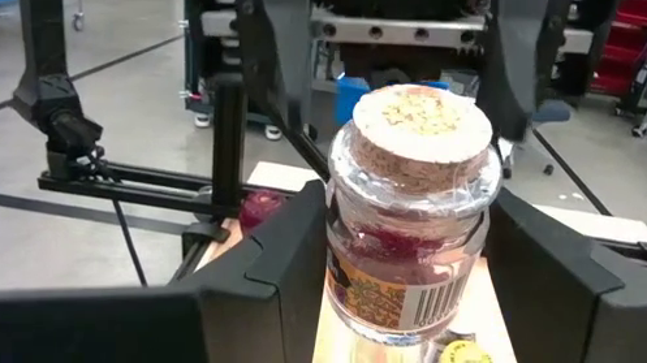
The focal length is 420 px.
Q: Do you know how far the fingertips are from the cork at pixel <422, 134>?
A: I'd put it at 0.026m.
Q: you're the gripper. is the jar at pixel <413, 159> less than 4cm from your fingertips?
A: Yes
